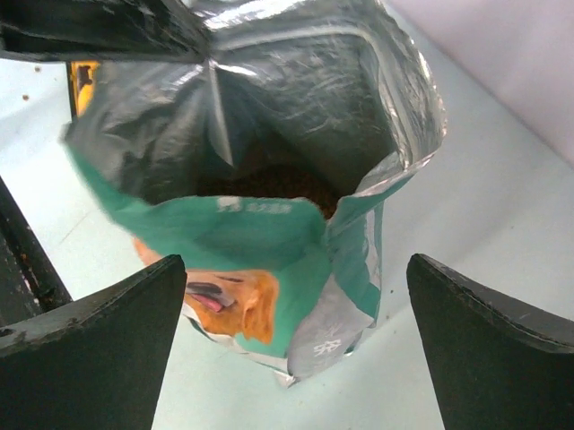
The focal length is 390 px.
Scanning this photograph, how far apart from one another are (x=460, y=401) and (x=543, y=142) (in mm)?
664

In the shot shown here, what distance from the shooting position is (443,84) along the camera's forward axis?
2.148ft

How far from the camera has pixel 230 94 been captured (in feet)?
0.701

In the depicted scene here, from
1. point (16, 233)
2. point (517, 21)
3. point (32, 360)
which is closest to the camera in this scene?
point (32, 360)

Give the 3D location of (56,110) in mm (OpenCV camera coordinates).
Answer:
(-340, -155, 576)

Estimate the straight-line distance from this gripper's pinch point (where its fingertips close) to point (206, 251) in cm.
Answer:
3.8

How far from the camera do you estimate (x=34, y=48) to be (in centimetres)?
14.2

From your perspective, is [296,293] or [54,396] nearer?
[54,396]

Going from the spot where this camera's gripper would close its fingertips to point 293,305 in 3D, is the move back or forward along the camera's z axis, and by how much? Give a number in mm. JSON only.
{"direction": "forward", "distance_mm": 38}

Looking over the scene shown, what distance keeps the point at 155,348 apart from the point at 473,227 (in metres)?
0.533

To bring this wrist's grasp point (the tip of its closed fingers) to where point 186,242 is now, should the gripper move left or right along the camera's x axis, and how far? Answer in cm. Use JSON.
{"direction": "left", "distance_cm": 4.4}

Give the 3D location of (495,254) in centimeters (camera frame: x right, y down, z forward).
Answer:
(29.5, 5.7, 53.6)

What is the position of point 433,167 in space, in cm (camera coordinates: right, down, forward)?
(22.5, -7.4, 58.7)

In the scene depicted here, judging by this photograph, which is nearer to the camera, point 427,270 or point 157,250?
point 427,270

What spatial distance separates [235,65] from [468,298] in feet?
0.528

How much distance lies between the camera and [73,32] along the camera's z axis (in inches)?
5.80

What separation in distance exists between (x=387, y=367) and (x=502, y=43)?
51.9 cm

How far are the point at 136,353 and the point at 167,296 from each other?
2.6 centimetres

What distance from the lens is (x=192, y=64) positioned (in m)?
0.180

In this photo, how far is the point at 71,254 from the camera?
0.495 metres

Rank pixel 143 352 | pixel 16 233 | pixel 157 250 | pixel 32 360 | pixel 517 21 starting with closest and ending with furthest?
1. pixel 32 360
2. pixel 143 352
3. pixel 157 250
4. pixel 16 233
5. pixel 517 21

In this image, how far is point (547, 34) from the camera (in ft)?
1.747

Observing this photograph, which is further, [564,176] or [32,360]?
[564,176]

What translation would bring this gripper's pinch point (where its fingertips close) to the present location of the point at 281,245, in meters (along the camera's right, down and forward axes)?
(-0.006, -0.006, 0.005)

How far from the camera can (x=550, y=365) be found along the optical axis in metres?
0.064

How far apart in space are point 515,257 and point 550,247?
0.199 feet

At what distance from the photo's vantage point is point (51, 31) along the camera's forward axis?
0.143m
